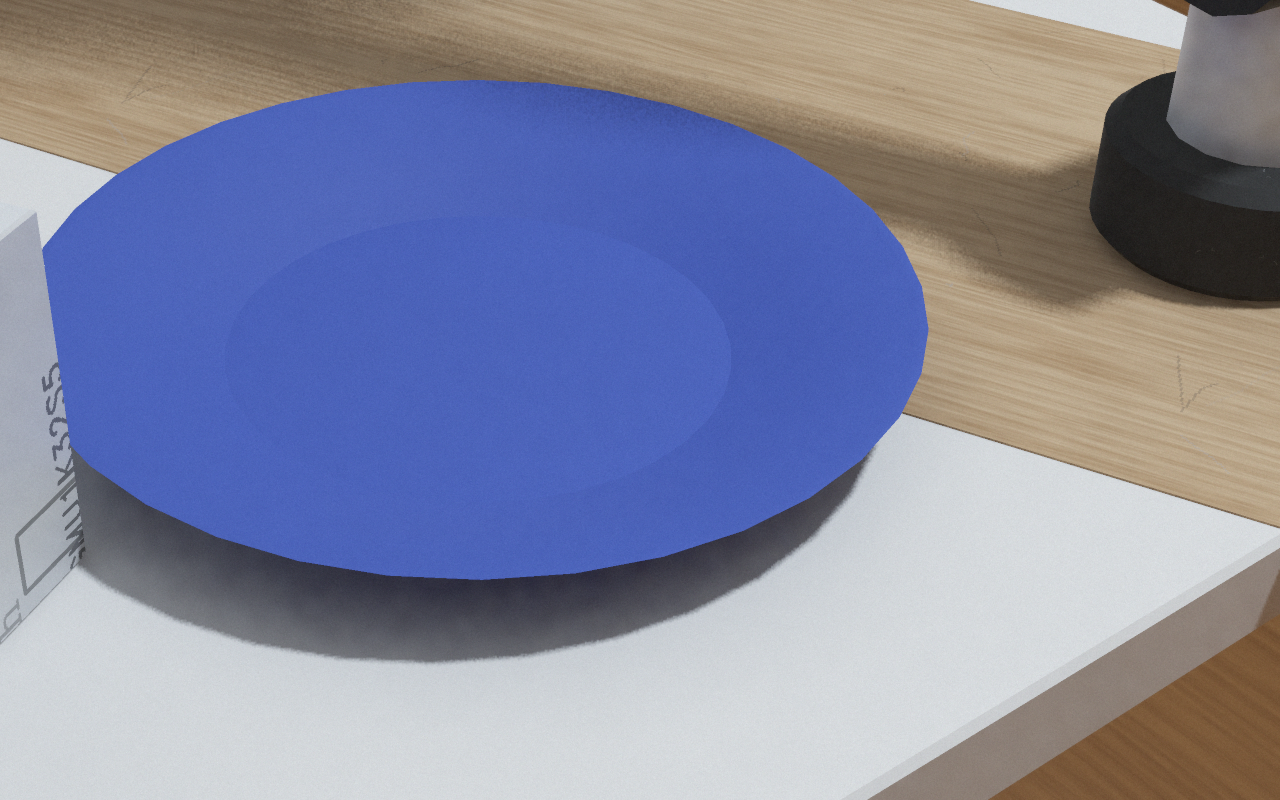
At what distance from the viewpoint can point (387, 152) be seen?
615 mm

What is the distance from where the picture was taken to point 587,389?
0.54 m

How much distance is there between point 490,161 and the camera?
0.62 m

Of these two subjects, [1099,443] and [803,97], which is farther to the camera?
[803,97]

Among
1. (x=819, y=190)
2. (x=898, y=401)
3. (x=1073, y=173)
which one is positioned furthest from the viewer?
(x=1073, y=173)

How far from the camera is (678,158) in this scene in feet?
2.01

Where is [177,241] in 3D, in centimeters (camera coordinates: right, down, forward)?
(-12.3, -4.2, 57.2)

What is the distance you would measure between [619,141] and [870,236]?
0.288 feet

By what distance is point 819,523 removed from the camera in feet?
1.66

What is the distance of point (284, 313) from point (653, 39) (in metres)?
0.20

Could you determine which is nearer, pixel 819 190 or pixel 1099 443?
pixel 1099 443

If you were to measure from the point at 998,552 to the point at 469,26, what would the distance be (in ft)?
0.98

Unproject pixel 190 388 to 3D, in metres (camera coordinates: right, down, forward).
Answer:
(-0.110, -0.003, 0.527)

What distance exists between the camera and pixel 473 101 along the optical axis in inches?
24.73

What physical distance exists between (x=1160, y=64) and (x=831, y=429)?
26.6cm

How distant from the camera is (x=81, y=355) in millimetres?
519

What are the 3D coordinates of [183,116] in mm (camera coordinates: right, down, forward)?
(-139, -86, 654)

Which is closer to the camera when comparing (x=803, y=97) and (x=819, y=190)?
(x=819, y=190)

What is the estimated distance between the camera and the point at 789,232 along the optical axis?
1.917 ft

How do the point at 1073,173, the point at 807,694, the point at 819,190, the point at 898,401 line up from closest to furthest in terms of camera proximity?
the point at 807,694 → the point at 898,401 → the point at 819,190 → the point at 1073,173

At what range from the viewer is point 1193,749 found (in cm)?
140.9

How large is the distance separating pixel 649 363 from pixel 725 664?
0.11 metres

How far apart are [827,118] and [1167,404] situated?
0.548ft
